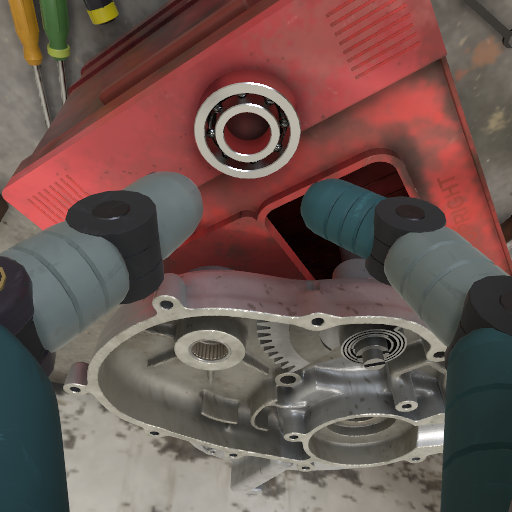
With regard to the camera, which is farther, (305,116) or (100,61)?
(100,61)

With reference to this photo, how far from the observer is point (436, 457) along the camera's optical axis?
99.5 centimetres

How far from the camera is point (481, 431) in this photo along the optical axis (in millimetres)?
101

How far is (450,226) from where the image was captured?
32.1cm

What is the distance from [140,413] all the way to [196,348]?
7.4 cm

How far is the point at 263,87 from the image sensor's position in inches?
8.97

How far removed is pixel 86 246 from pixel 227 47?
13.5 cm

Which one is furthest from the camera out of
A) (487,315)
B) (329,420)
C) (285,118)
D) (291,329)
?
(329,420)

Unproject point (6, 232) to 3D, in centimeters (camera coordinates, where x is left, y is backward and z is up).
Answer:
(31.3, -58.3, 3.0)

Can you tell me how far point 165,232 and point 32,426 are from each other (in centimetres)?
8.8

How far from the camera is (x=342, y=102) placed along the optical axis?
25.0 centimetres

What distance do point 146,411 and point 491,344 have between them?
0.30 metres

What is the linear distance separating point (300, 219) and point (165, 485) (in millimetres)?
523

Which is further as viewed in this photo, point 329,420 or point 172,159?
point 329,420

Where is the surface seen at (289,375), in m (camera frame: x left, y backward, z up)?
(-0.026, -0.357, -0.092)

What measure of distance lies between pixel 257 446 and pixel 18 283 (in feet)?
1.03

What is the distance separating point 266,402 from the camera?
361 mm

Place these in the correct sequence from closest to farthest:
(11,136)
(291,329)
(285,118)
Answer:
(285,118)
(291,329)
(11,136)

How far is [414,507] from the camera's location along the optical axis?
90.0 cm

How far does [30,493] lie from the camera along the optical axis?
88mm

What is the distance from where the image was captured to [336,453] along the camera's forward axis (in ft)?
1.35

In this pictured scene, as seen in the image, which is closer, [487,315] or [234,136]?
[487,315]

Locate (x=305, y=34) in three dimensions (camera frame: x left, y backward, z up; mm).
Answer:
(-24, -226, 108)
